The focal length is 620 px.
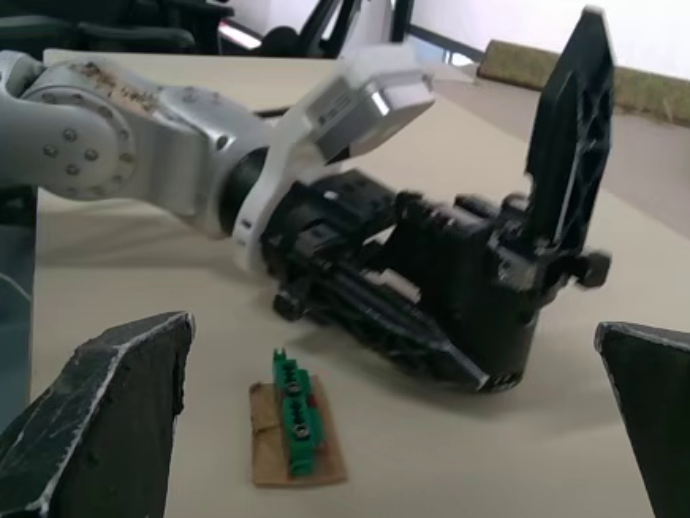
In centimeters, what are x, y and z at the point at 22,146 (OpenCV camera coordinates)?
(-14.4, -5.0, 28.1)

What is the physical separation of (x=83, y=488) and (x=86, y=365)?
16 mm

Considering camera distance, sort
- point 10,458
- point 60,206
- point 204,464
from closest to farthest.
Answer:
point 10,458 → point 204,464 → point 60,206

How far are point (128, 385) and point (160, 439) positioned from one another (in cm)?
1.5

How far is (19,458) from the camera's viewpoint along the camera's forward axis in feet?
0.201

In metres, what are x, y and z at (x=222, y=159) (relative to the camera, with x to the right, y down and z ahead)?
(-0.056, -0.045, 0.286)

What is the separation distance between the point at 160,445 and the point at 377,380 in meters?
0.165

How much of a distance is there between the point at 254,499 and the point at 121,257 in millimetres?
159

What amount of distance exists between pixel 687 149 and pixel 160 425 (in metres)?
0.645

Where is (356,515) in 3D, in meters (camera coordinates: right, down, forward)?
(0.004, 0.079, 0.190)

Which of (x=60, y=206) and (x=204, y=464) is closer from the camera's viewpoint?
(x=204, y=464)

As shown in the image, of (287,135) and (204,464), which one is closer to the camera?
(204,464)

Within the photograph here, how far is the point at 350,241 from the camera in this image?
256mm

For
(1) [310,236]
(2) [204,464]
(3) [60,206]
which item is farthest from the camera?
(3) [60,206]

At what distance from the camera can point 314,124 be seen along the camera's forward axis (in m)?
0.259

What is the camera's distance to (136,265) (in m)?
0.302

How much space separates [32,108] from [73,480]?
0.254m

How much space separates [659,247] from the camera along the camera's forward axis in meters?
0.388

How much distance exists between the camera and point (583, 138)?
0.659ft

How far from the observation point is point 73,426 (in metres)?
0.064

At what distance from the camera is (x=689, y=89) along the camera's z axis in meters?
0.687

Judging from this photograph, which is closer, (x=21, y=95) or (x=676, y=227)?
(x=21, y=95)

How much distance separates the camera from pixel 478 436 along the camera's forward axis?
224mm
